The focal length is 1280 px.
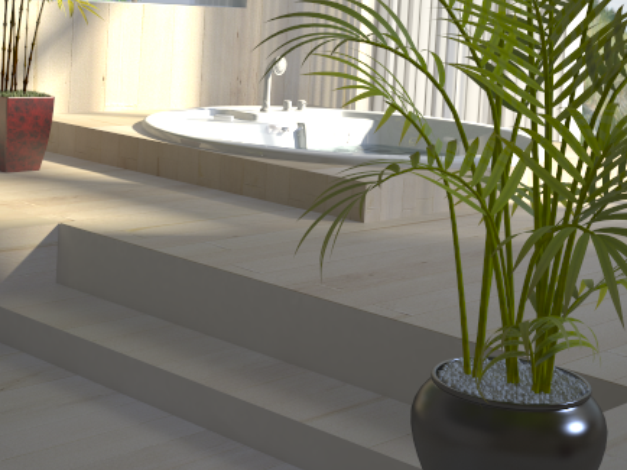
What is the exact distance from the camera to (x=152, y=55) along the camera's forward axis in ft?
18.2

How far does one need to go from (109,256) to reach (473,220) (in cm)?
122

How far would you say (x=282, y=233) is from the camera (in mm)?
3706

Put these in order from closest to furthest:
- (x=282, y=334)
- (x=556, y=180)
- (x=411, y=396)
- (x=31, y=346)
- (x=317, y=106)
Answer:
(x=556, y=180)
(x=411, y=396)
(x=282, y=334)
(x=31, y=346)
(x=317, y=106)

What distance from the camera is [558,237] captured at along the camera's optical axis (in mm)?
1511

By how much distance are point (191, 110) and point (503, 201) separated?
3828 millimetres

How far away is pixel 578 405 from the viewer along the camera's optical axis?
66.5 inches

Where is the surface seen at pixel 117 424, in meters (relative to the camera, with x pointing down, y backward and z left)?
(0.41, -2.88, 0.43)

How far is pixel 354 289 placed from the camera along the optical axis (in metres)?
3.09

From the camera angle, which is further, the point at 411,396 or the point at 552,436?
the point at 411,396

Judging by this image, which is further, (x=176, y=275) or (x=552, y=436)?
(x=176, y=275)

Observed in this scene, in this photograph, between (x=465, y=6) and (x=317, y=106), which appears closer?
(x=465, y=6)

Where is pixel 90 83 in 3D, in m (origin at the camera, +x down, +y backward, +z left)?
(-0.63, -5.33, 0.94)

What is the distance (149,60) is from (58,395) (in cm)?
276

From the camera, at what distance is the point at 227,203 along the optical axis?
4137mm

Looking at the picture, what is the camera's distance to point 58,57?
519 cm

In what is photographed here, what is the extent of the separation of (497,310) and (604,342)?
0.29 meters

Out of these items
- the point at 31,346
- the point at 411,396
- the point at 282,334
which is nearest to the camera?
the point at 411,396

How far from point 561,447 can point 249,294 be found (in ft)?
5.14

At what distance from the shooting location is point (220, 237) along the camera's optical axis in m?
3.59

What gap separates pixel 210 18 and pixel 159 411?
3.11 m

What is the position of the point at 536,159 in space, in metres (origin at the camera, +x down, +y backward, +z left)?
(-0.10, -1.66, -0.29)

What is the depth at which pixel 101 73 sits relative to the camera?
5367mm
